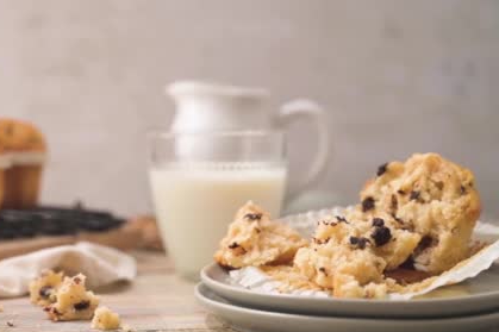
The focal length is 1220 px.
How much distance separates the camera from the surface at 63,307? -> About 546mm.
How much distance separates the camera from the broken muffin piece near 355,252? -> About 501mm.
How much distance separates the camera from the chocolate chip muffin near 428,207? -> About 527mm.
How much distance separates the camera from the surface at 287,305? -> About 484mm.
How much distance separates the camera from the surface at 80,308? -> About 550mm.
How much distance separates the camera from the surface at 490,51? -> About 936mm.
